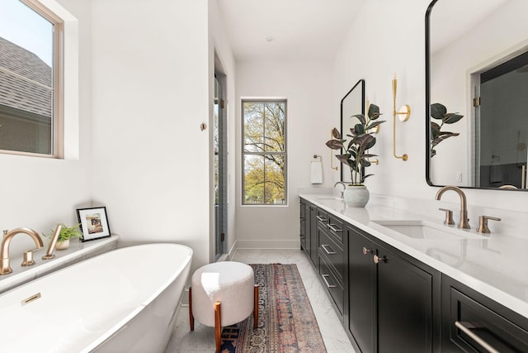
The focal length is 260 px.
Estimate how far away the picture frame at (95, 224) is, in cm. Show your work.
Endpoints: (90, 207), (96, 239)
Physical size ≈ 26.6 cm
Apparent size = √((96 - 90)² + (239 - 207)²) = 33 px
Distance = focal length × physical size / apparent size = 260 × 26.6 / 33 = 209.6 cm
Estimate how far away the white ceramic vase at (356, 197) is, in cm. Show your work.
Endpoints: (343, 195), (369, 195)
Physical size ≈ 22.8 cm
Apparent size = 369 - 343 = 26 px
Distance = focal length × physical size / apparent size = 260 × 22.8 / 26 = 228.0 cm
